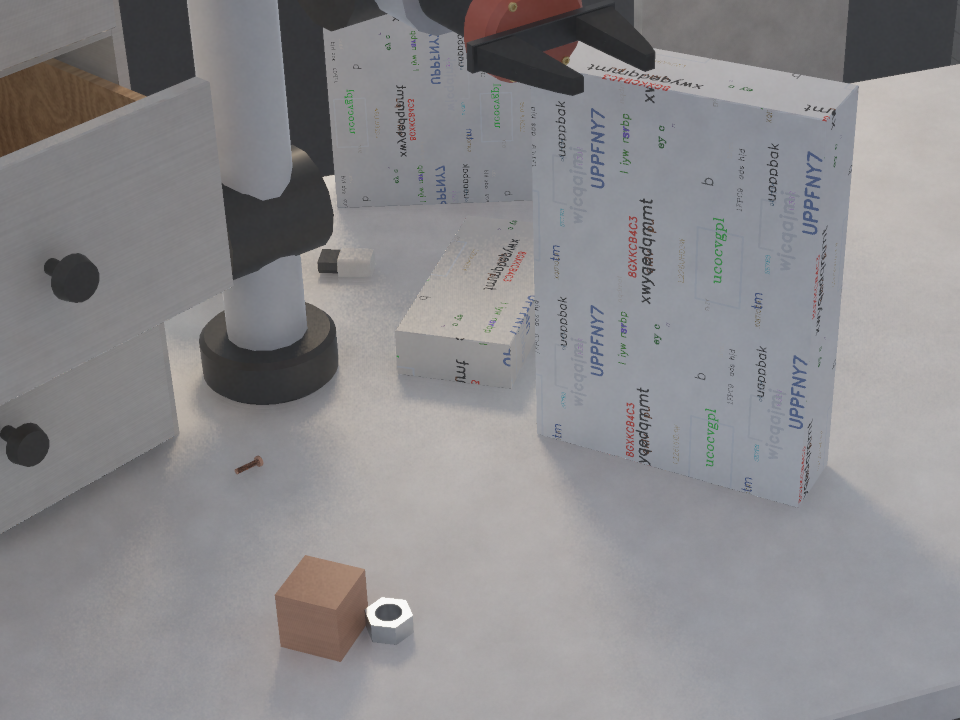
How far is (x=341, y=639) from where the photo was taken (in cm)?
109.3

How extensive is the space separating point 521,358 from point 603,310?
6.28 inches

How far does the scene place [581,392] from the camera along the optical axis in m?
1.252

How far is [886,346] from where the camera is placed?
1373 mm

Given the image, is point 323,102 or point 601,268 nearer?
point 601,268

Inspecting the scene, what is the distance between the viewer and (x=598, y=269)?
3.921ft

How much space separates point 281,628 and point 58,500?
0.211m

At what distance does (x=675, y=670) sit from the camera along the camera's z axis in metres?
1.083

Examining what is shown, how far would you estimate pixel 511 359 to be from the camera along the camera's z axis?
1.329 meters

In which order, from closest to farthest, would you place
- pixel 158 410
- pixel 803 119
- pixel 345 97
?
pixel 803 119 < pixel 158 410 < pixel 345 97

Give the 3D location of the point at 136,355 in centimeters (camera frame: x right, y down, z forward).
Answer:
(-22.6, -0.3, 123.2)

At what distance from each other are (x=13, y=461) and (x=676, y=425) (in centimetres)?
42.2

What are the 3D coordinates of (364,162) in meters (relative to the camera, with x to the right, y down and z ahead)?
(-0.096, -0.164, 1.561)

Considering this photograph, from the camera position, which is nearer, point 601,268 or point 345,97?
point 601,268

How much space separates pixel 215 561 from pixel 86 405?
135 millimetres

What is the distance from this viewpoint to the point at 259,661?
3.613 ft

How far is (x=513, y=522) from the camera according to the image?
1207 millimetres
